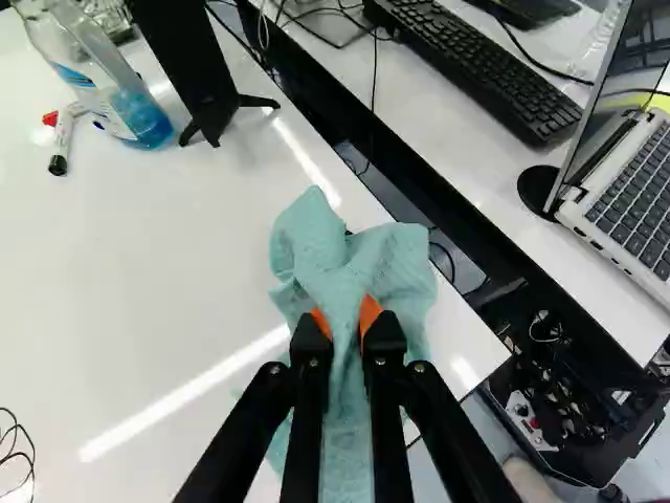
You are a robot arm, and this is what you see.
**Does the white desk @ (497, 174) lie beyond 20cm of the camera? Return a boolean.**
true

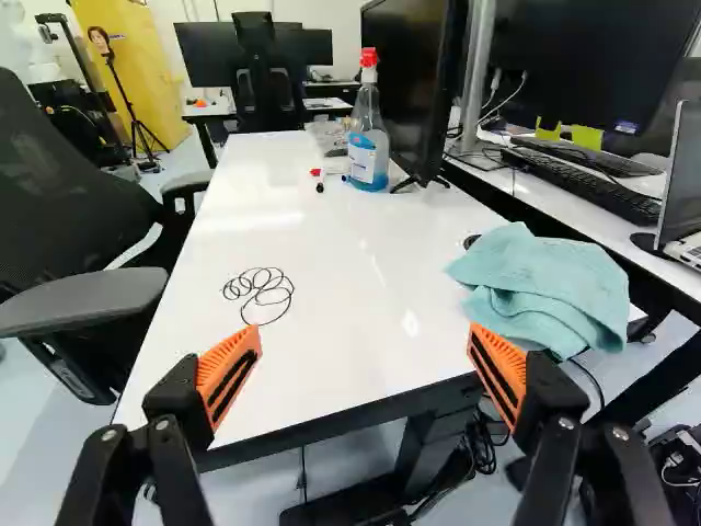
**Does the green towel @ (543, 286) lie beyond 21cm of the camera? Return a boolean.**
true

